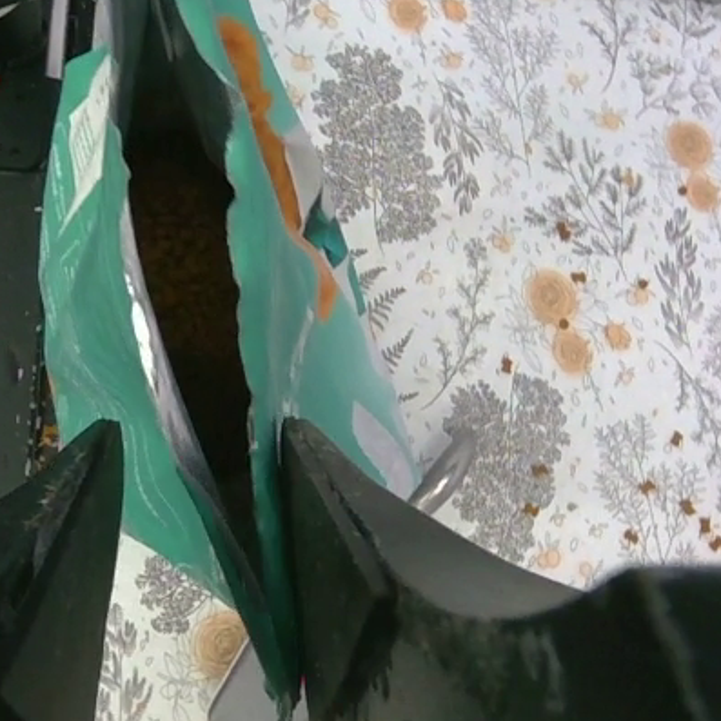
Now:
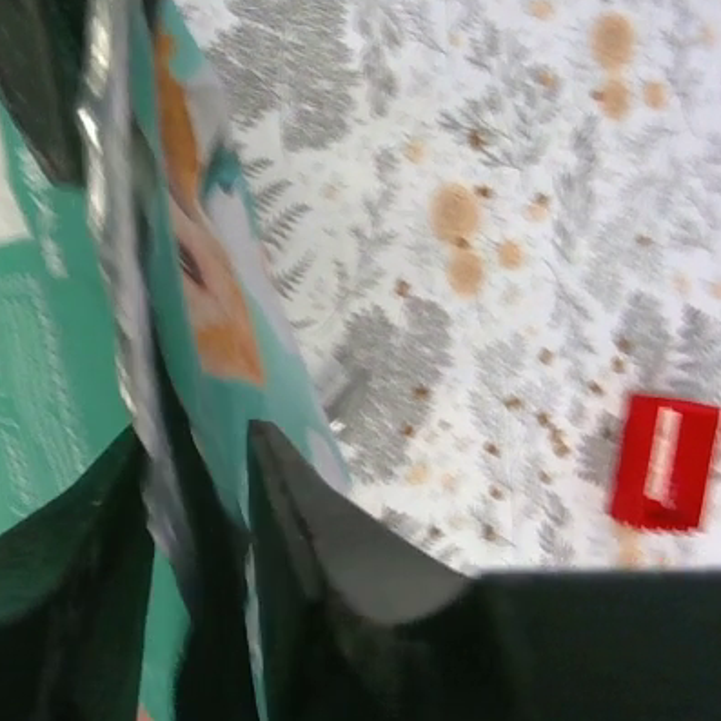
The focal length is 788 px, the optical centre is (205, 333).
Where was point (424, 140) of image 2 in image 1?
[511, 232]
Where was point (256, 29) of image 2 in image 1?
[346, 146]
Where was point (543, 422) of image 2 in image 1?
[688, 510]
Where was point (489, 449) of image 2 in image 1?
[628, 536]
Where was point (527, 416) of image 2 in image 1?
[667, 503]
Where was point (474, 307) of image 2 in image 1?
[588, 387]
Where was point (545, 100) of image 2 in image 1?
[630, 197]
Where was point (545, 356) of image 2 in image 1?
[677, 440]
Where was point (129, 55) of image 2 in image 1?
moved
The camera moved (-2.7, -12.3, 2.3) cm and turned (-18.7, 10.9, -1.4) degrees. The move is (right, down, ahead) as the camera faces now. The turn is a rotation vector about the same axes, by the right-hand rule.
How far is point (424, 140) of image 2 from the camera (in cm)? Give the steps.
In image 1: (511, 232)
Lens distortion: small
Corrected for the turn = (511, 232) rotated by (18.7, -10.9, 1.4) degrees = (374, -31)
Shift in y = -31 - 140 = -171 px
Pixels from centre = -31 - 333 = -364 px
Depth = (focal length · move down - pixels from centre · move ahead) / shift = (788 · (-12.3) - (-364) · 2.3) / (-171) = (-9692.4 - (-837.2)) / (-171) = -8855.2 / (-171) = 51.8 cm
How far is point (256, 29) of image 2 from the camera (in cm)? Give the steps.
In image 1: (346, 146)
Lens distortion: small
Corrected for the turn = (346, 146) rotated by (18.7, -10.9, 1.4) degrees = (211, -152)
Shift in y = -152 - 29 = -181 px
Pixels from centre = -152 - 333 = -485 px
Depth = (focal length · move down - pixels from centre · move ahead) / shift = (788 · (-12.3) - (-485) · 2.3) / (-181) = (-9692.4 - (-1115.5)) / (-181) = -8576.9 / (-181) = 47.4 cm
